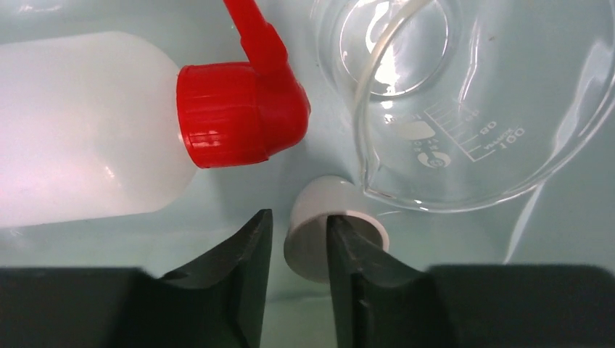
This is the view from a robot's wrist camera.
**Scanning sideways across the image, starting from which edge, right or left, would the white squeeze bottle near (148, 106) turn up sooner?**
left

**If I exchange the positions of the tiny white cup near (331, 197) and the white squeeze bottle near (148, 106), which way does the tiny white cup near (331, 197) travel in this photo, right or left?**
left

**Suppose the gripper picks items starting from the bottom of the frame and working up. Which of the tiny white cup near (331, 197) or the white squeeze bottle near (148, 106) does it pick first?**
the tiny white cup

